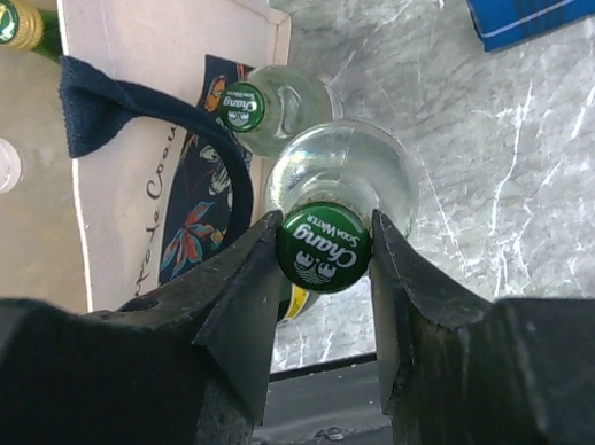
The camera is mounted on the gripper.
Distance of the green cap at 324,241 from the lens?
About 12.7 cm.

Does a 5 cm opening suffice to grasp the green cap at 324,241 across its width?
yes

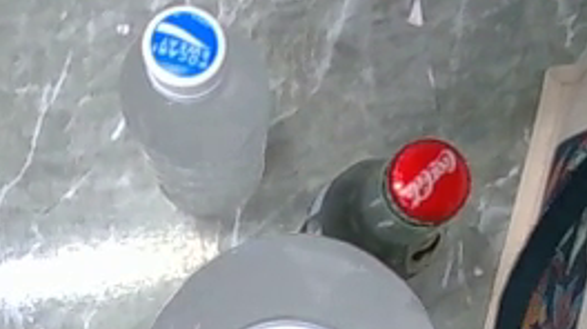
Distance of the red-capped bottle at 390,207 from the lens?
About 28.6 cm.

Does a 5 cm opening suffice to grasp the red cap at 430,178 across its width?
yes

